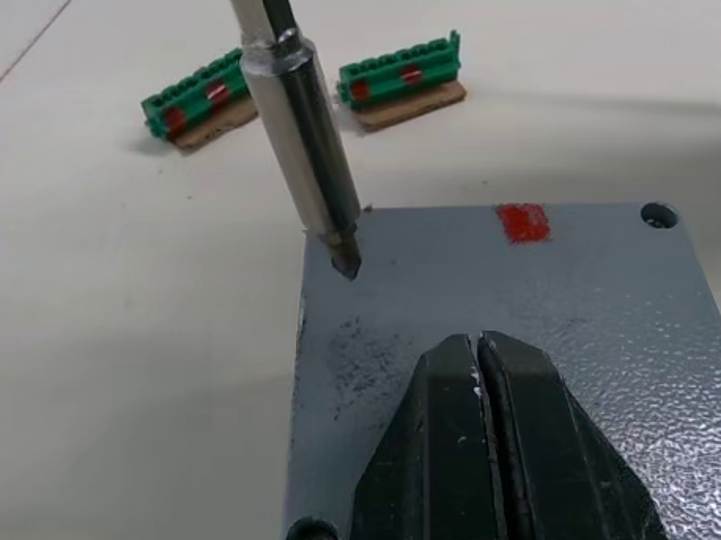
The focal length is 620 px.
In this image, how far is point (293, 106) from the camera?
0.08m

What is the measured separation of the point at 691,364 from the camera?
0.320ft

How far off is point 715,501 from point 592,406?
0.071 ft

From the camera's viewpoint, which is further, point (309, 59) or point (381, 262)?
point (381, 262)

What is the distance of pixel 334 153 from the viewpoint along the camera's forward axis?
9.0cm

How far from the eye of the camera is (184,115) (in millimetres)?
210

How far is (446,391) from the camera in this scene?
7.6cm

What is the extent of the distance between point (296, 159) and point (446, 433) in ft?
0.14

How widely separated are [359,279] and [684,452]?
0.06m

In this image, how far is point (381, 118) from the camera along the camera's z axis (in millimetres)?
216

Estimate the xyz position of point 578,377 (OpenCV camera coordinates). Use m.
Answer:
(0.036, 0.017, 0.097)

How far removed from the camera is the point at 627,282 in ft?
0.36

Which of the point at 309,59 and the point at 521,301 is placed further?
the point at 521,301

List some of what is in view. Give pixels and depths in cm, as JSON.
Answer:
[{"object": "grey lid", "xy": [556, 339], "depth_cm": 10.2}]

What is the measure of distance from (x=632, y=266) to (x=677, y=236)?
0.50 inches

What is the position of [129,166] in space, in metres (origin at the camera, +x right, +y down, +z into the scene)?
(-0.076, -0.034, 0.212)

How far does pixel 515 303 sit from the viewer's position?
10.7 cm
